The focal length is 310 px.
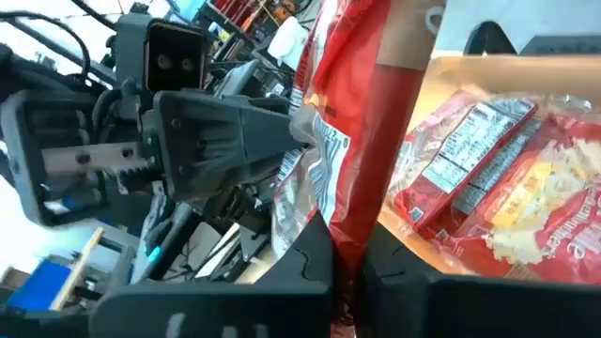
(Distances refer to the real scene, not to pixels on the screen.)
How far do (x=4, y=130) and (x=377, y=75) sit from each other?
189mm

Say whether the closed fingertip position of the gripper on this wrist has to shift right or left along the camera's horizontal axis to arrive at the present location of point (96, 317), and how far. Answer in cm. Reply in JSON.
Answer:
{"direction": "left", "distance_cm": 3.4}

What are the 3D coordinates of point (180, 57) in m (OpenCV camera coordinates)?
(-0.082, -0.076, 0.205)

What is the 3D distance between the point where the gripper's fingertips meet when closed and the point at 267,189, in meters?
0.47

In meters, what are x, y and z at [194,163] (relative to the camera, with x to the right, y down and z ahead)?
(-0.063, -0.004, 0.179)

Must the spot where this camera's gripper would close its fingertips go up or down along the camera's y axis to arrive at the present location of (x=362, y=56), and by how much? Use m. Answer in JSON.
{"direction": "up", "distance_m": 0.047}

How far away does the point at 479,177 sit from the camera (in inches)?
11.14

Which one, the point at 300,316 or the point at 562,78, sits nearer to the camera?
the point at 300,316

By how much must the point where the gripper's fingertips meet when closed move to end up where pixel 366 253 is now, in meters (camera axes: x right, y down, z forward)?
(0.005, 0.002, -0.035)

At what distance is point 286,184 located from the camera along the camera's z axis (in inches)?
6.31

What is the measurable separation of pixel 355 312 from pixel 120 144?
0.15m

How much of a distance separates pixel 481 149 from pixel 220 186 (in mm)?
239

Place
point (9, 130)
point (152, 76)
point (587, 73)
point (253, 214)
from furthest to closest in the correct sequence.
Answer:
point (253, 214), point (587, 73), point (152, 76), point (9, 130)

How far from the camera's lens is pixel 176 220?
2.916 feet

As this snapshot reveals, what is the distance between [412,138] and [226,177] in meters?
0.22

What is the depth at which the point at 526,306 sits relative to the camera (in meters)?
0.03

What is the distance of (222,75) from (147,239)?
61.5 centimetres

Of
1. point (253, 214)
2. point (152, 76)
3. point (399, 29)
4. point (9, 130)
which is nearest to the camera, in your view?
point (399, 29)

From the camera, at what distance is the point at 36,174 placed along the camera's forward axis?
0.15 meters

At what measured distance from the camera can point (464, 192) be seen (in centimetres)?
28.3

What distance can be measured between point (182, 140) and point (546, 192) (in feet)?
0.90

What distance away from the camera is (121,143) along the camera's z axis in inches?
6.66

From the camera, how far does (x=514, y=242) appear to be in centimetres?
23.5

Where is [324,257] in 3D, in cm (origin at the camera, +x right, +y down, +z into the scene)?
(0.5, 2.0, 6.9)

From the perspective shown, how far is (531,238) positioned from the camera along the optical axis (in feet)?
0.75

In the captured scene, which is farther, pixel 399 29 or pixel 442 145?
pixel 442 145

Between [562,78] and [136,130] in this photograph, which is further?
[562,78]
